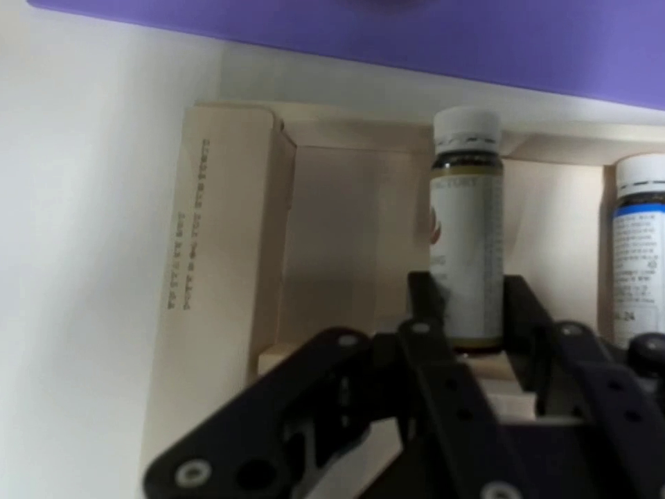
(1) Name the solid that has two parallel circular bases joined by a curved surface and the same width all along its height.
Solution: A cylinder
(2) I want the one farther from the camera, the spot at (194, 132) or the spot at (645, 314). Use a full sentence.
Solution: Between the spot at (645, 314) and the spot at (194, 132), the one that lies farther from the camera is the spot at (194, 132).
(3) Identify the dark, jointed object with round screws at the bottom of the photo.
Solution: It is a black mechanical gripper.
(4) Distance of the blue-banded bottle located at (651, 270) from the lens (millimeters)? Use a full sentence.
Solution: The camera depth at the blue-banded bottle located at (651, 270) is 162 millimetres.
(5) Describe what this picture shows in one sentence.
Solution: A black robotic gripper holds a small white-capped bottle over a pale open box on a white surface, with another bottle to the right and a purple object at the top.
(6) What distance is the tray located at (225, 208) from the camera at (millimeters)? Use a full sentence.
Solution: The distance from the camera to the tray located at (225, 208) is 185 millimetres.
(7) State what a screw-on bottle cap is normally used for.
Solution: Sealing a bottle's contents inside
